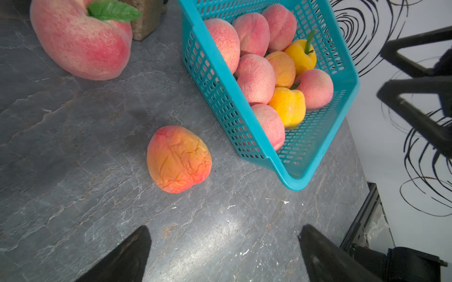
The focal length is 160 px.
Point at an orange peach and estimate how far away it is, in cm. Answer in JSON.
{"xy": [178, 158], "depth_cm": 15.9}
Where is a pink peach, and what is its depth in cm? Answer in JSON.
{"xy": [80, 44], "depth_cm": 13.1}
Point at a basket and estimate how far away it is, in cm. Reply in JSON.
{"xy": [293, 180], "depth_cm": 18.2}
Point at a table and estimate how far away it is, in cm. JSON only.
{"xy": [73, 146], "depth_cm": 16.6}
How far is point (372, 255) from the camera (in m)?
0.374
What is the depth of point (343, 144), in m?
0.496
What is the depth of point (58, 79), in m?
0.168
